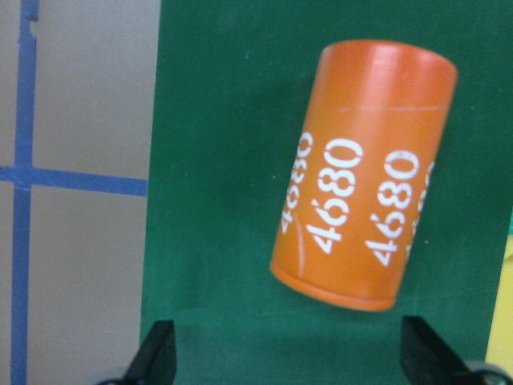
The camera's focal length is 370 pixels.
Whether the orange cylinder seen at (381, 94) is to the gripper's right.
yes
